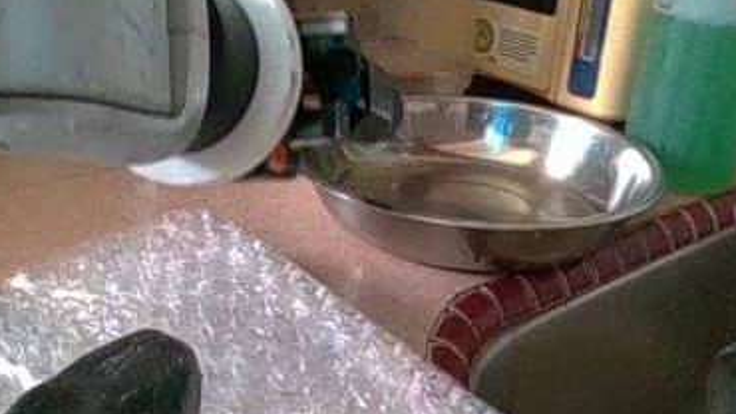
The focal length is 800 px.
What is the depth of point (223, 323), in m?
0.239
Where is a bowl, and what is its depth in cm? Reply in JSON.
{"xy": [482, 186], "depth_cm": 38.5}
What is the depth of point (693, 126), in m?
0.375
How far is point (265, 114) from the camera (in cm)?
22.0
